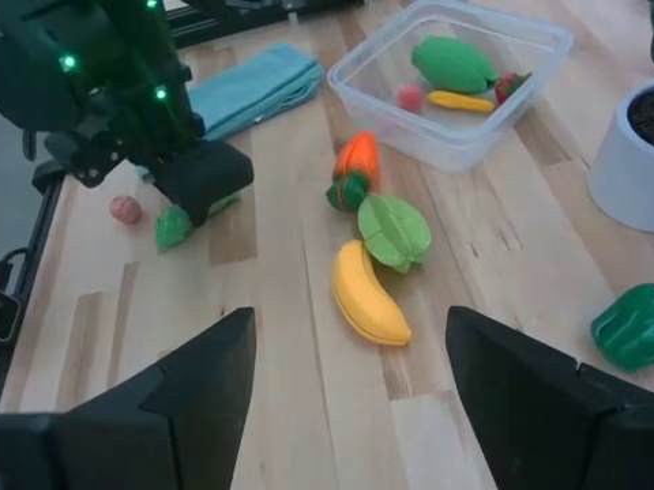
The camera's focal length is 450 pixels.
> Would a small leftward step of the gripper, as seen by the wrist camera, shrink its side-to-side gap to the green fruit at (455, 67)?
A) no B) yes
A
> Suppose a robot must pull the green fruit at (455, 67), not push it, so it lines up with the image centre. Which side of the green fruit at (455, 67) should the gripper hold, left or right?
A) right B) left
B
